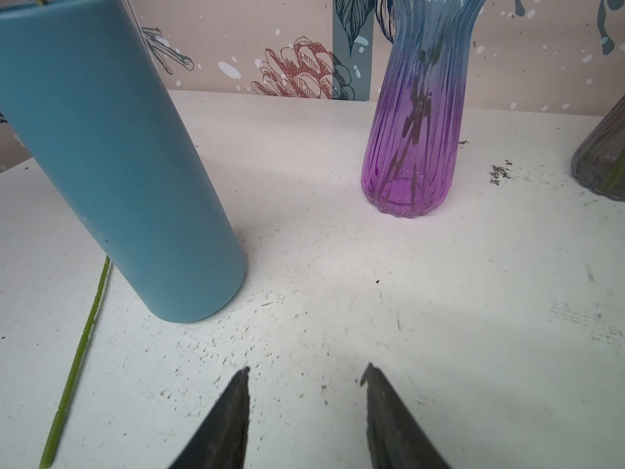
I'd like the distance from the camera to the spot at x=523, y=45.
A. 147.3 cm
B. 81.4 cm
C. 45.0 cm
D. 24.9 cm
C
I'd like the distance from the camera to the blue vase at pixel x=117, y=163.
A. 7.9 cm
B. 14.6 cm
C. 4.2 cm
B
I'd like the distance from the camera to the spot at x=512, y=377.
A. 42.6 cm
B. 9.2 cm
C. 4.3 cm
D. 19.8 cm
D
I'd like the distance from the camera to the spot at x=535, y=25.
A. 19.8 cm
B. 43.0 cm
B
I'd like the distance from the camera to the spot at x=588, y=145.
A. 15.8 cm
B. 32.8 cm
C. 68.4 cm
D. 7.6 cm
B
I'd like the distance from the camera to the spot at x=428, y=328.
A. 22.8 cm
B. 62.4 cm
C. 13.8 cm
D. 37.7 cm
A
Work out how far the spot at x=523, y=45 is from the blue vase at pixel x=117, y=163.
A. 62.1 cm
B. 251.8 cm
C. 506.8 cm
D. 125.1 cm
A
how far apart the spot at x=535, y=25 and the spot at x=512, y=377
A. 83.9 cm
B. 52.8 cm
B
